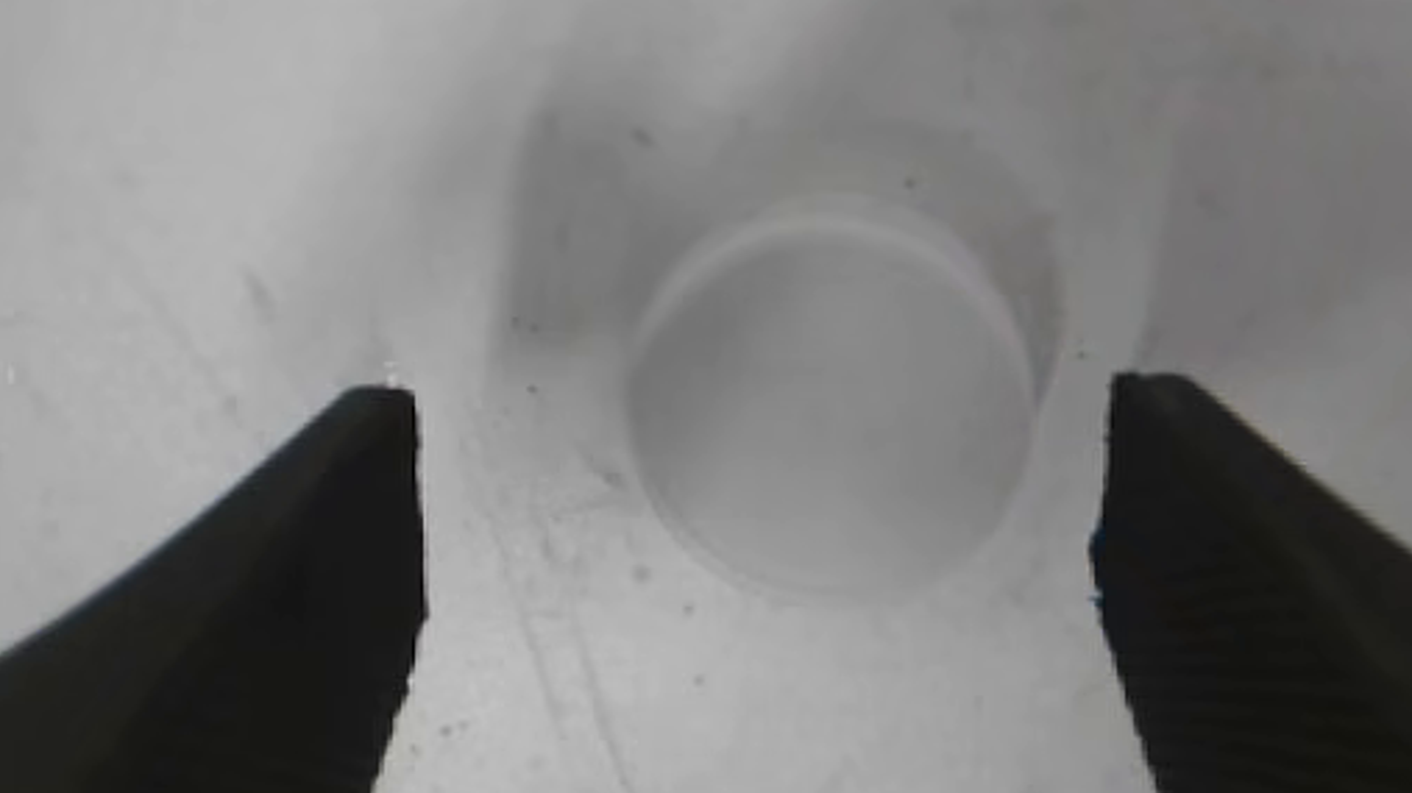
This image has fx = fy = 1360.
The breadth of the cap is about 4.1 cm.
